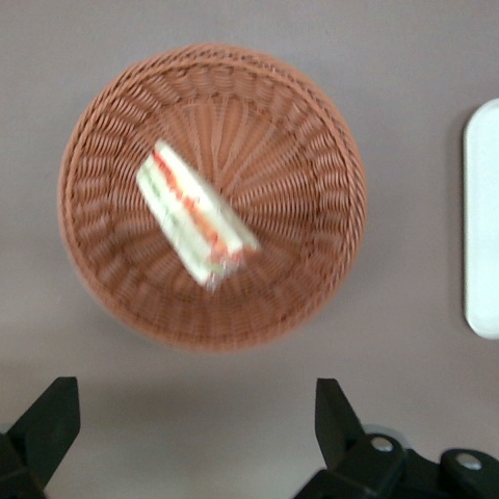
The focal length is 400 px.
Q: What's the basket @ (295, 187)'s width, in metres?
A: 0.287
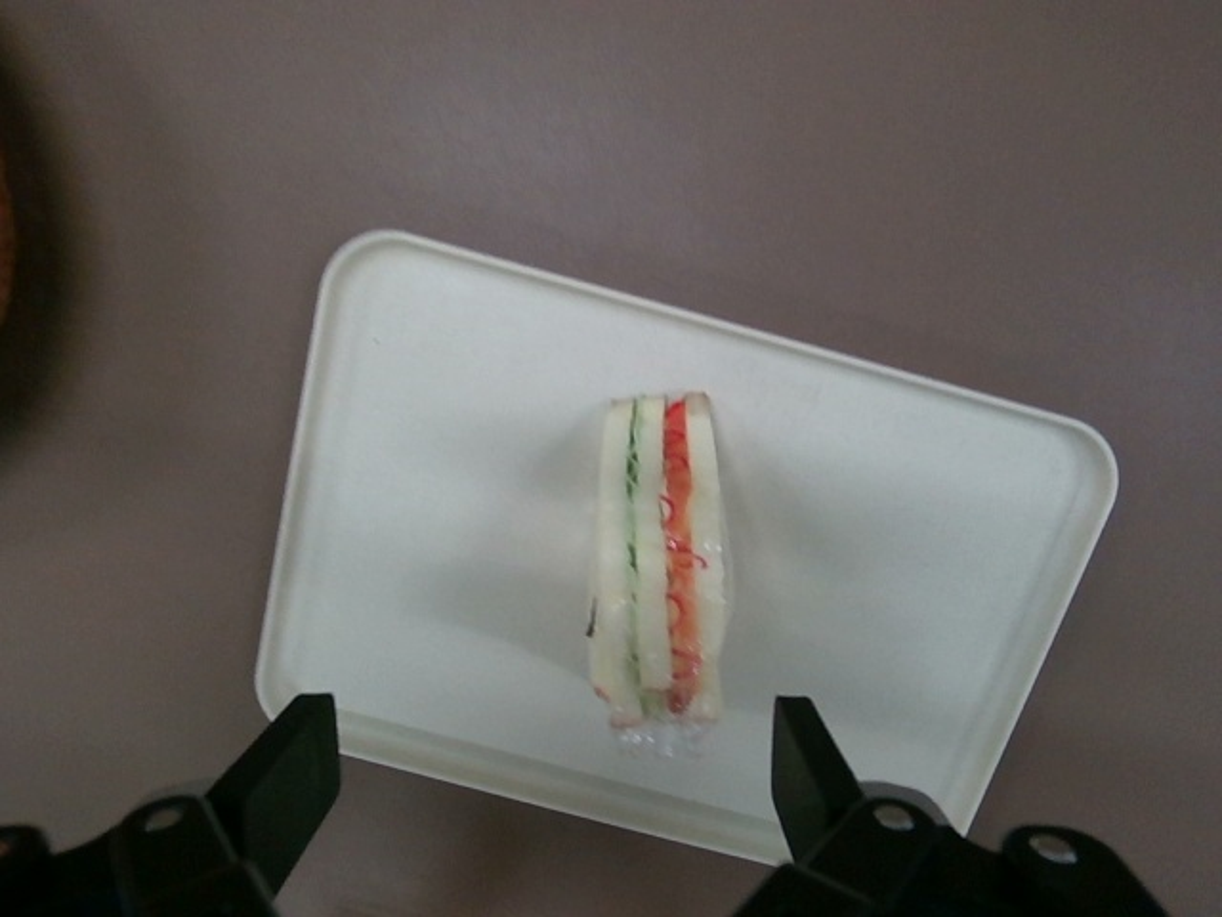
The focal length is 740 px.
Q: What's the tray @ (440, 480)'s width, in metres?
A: 0.268
